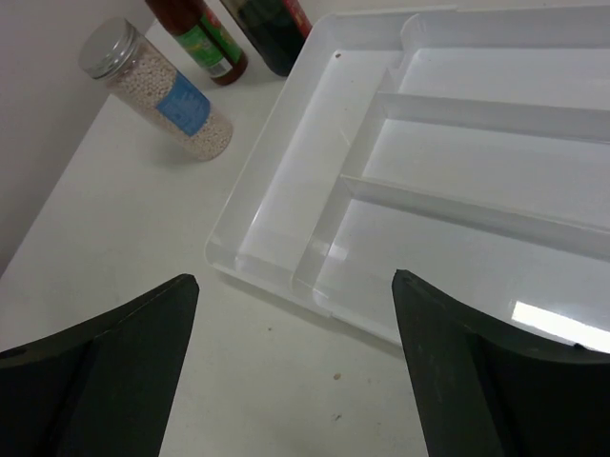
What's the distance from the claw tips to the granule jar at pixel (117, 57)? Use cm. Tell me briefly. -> 27.3 cm, roughly.
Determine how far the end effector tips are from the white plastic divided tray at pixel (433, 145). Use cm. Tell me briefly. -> approx 21.2 cm
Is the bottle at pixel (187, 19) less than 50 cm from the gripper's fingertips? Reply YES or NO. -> YES.
